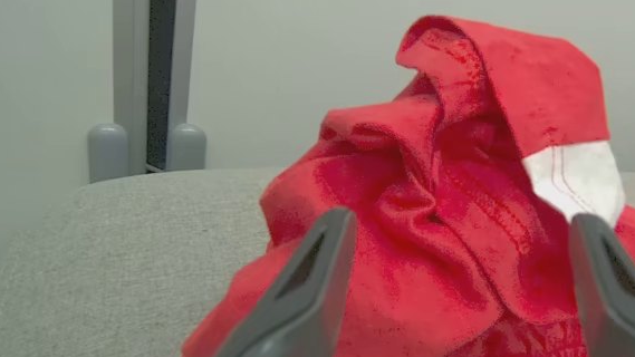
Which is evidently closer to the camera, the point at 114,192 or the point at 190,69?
the point at 114,192

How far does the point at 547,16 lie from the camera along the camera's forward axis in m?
0.74

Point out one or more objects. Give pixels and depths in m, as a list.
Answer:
- clothing (471,136): 0.166 m

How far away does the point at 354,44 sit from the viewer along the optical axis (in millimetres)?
693

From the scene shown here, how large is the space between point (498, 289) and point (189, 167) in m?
0.61

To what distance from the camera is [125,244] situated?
0.33 meters

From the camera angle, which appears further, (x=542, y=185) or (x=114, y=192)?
(x=114, y=192)

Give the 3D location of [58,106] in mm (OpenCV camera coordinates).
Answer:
(-258, -73, 647)

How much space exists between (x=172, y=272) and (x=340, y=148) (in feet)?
0.54

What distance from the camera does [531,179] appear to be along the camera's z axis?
0.15m

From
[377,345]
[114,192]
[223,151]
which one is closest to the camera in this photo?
[377,345]

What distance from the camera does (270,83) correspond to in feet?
2.28

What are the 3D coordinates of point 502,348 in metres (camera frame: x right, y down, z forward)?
(0.053, 0.050, 0.151)

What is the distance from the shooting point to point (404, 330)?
0.14 m

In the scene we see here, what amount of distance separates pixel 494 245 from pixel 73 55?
1.866 feet

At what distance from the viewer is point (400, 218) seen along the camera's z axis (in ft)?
0.51

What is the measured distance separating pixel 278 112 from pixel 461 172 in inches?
22.37

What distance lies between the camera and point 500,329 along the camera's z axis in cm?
15.0
